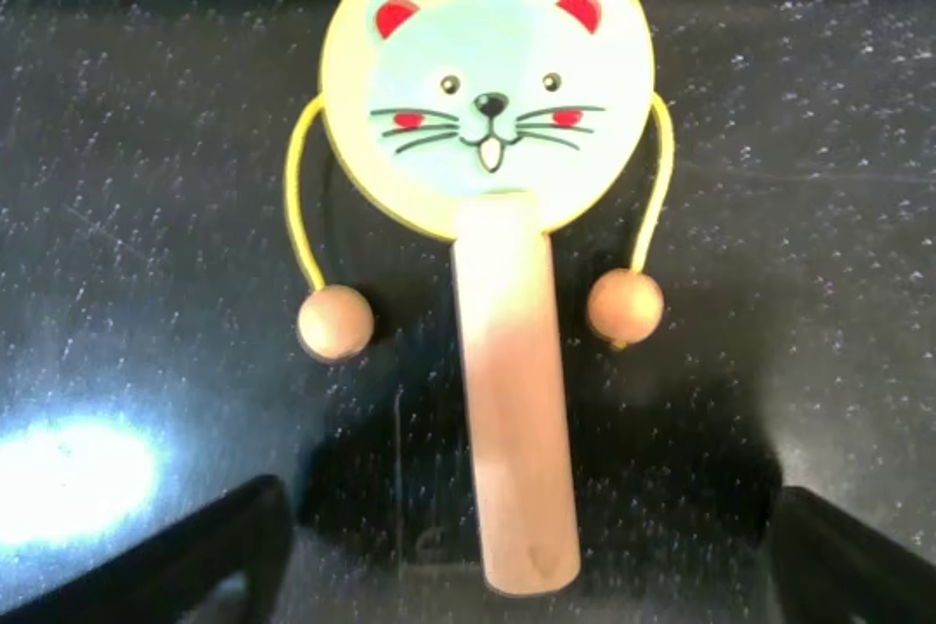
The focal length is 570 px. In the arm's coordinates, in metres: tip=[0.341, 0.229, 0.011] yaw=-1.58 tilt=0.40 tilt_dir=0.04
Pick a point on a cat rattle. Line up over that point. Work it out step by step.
Cat rattle: pixel (498, 260)
Going straight down, the gripper lands at: (531, 491)
Error right in the image ~ -0.005 m
Error up in the image ~ 0.040 m
Image right, in the arm's axes = (cos(yaw), sin(yaw)) = (cos(-1.58), sin(-1.58)) = (-0.009, -1.000)
Image up, in the arm's axes = (-sin(yaw), cos(yaw)) = (1.000, -0.009)
Move = error right * image right + error up * image up = -0.005 * (-0.009, -1.000) + 0.040 * (1.000, -0.009) = (0.040, 0.005) m
New position = tip + move = (0.341, 0.229) + (0.040, 0.005) = (0.381, 0.234) m
Length of the move = sqrt(0.040**2 + 0.005**2) = 0.040 m
Lined up already (within 0.02 m)? 0.040 >= 0.02, so no
